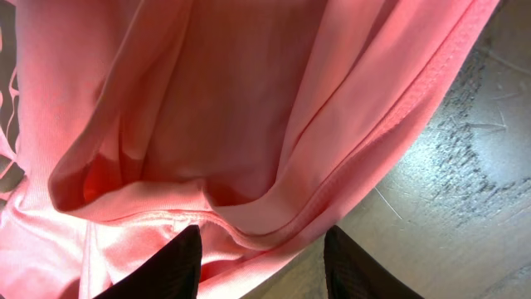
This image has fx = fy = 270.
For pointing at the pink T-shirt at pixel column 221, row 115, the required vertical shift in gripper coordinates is up.
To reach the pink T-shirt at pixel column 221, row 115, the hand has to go left.
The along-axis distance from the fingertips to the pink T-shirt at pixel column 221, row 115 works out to 2.1cm.
